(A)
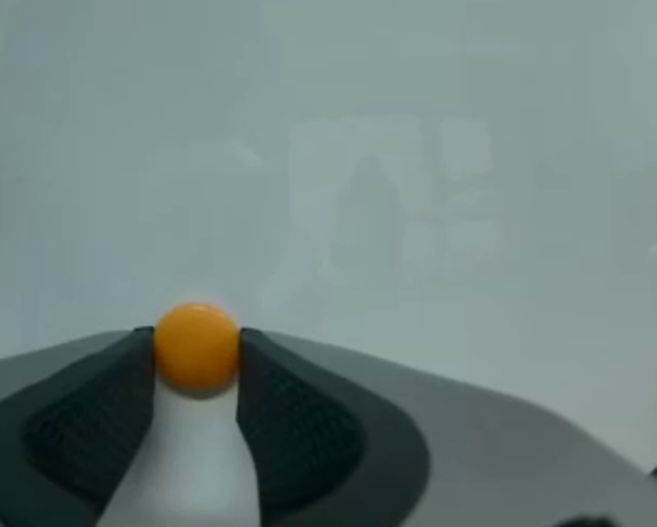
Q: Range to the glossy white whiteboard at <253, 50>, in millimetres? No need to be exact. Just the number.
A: 110
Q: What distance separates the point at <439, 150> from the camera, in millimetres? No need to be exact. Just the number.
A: 137
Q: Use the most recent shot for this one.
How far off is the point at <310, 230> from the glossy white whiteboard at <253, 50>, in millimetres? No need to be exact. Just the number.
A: 75
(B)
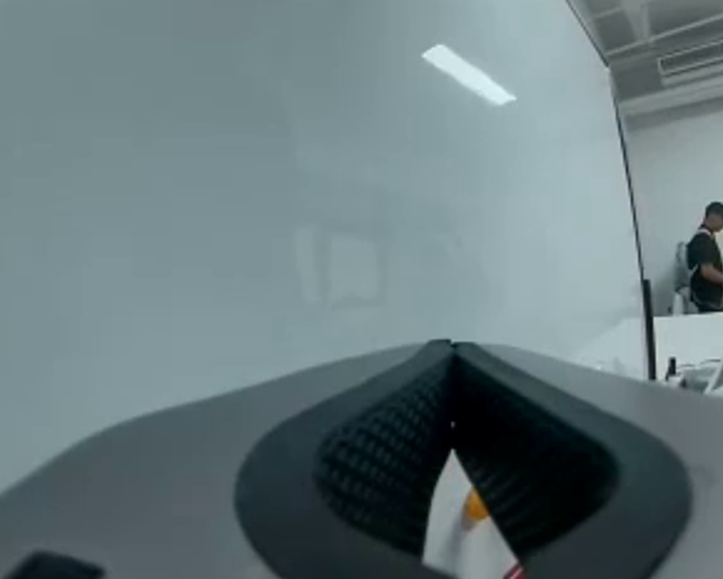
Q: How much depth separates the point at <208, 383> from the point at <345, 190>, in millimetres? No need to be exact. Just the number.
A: 37
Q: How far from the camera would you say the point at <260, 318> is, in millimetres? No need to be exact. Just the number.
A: 165
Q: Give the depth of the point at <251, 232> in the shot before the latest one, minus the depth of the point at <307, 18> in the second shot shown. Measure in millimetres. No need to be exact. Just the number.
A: -39
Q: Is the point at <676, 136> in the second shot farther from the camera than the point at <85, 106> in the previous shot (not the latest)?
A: yes
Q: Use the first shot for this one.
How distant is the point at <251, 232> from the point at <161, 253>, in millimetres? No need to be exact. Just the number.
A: 37
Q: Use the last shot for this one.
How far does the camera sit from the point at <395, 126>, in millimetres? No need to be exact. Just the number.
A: 210
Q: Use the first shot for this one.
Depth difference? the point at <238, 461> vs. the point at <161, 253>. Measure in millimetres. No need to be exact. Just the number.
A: 37
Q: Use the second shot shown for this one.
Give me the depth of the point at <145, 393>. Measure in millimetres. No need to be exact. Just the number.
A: 136
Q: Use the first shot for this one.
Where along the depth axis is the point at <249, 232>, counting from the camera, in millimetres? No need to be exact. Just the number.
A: 123
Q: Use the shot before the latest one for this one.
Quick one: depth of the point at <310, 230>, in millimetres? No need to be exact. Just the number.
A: 129
